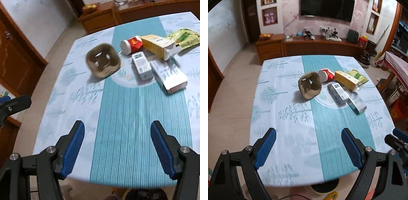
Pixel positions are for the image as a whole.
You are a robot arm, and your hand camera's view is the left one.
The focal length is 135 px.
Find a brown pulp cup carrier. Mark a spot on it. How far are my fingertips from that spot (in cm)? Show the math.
Where the fingertips would meet: at (118, 124), depth: about 12.9 cm
Brown pulp cup carrier: at (102, 62), depth: about 45.7 cm
Ahead = object depth - fingertip depth = 45.7 - 12.9 = 32.8 cm
Right of the fingertips: about -5.1 cm
Down from the fingertips: about -12.2 cm
Distance = sqrt(ahead^2 + right^2 + down^2) = sqrt(32.8^2 + (-5.1)^2 + (-12.2)^2) = 35.4 cm
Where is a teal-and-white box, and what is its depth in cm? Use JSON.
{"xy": [170, 76], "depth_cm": 32.6}
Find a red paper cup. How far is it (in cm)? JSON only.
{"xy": [132, 44], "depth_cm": 43.6}
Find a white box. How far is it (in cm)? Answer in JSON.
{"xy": [141, 66], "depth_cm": 36.4}
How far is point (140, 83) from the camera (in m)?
0.372
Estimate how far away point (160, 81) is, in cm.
33.9
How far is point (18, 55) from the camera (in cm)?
175.2
